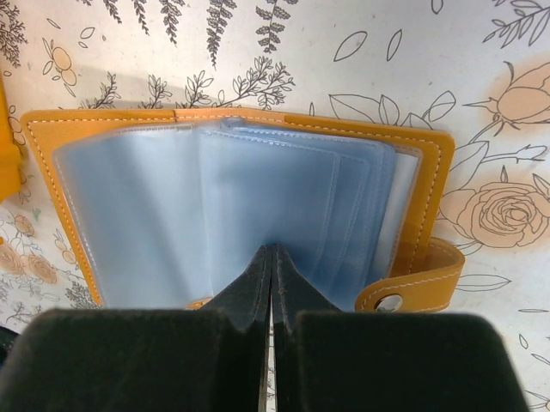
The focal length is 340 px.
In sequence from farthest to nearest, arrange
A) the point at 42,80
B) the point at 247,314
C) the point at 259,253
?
the point at 42,80
the point at 259,253
the point at 247,314

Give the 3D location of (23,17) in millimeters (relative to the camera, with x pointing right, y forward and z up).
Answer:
(-111, 147, 85)

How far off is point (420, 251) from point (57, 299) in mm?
275

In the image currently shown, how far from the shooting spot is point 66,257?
0.23 meters

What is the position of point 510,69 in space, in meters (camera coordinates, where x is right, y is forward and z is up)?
(0.067, 0.095, 0.040)

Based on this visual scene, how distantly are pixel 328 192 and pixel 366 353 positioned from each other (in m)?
0.10

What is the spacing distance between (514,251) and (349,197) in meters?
0.06

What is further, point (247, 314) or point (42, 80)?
point (42, 80)

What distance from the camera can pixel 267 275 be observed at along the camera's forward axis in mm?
107

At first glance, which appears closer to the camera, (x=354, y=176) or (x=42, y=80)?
(x=354, y=176)

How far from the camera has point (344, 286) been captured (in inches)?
5.70

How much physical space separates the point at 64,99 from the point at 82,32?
0.04 meters

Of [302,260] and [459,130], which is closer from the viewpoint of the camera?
[459,130]

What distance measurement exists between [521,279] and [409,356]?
0.399 ft

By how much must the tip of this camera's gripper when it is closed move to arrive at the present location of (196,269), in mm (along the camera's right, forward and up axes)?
(-38, 21, -10)

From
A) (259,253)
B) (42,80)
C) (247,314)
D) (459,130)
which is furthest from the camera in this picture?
(42,80)

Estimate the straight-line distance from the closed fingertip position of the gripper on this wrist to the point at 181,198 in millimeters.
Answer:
47

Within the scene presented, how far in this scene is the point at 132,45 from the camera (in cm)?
13.5

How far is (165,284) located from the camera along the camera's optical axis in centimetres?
16.6

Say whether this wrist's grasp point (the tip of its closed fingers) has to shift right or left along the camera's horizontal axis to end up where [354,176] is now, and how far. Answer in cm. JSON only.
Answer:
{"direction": "right", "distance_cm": 3.0}

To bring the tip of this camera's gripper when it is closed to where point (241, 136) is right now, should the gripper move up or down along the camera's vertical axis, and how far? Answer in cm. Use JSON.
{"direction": "up", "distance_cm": 4.7}

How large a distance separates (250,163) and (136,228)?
0.06 m

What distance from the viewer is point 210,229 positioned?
0.16 m

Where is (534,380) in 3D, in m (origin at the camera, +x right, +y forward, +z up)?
(0.111, 0.143, -0.073)

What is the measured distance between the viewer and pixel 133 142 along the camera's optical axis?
13.6cm

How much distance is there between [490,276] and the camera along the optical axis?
0.13 meters

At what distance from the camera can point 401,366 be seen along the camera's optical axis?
31 millimetres
